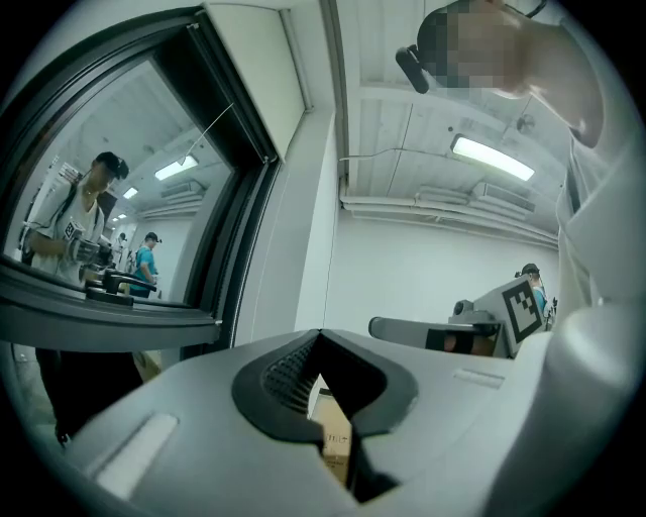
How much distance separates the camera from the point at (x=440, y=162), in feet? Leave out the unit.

4.7

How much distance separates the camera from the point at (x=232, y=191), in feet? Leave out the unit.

2.0

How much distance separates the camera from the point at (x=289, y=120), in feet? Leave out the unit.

2.2

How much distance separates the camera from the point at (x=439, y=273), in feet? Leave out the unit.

6.4

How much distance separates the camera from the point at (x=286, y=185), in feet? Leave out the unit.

2.2

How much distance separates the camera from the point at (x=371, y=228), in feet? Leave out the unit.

7.5

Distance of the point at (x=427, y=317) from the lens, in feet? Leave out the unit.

5.9

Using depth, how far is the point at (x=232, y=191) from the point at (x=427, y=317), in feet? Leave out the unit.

8.2

